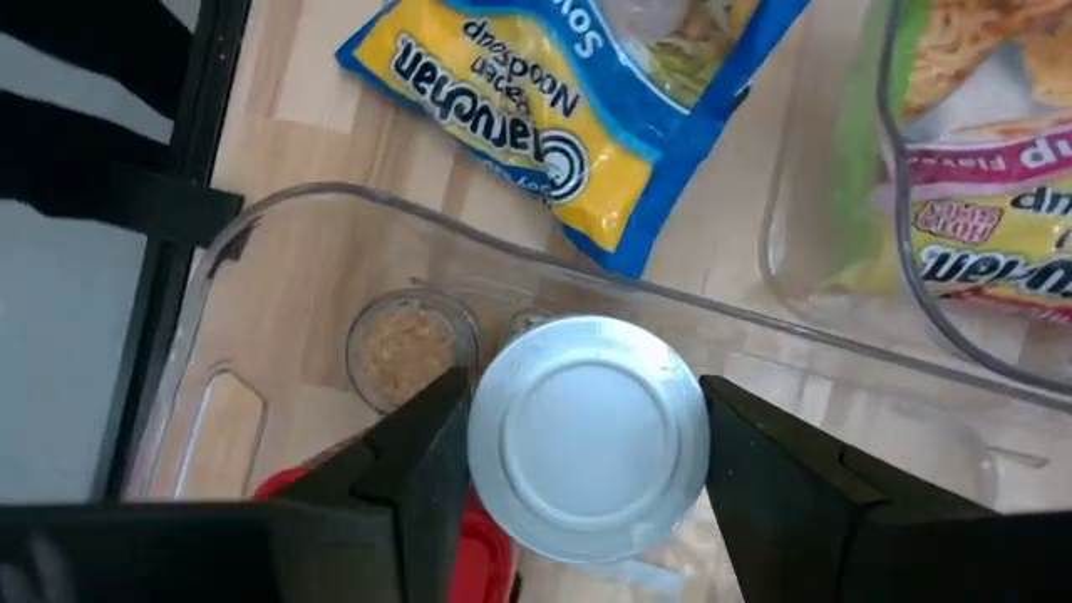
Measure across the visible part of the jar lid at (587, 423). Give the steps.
True size ≈ 4.3 cm
Endpoints: (587, 317), (587, 561)
Size in the image = 561 − 317 = 244 px
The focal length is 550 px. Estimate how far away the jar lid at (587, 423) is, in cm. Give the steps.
Depth = focal length × true size / size in the image = 550 × 4.3 / 244 = 9.7 cm
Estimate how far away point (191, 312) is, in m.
0.22
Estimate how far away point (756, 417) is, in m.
0.08
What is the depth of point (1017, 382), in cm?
19.7
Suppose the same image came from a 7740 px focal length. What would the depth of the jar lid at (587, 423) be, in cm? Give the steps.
Depth = focal length × true size / size in the image = 7740 × 4.3 / 244 = 136.4 cm
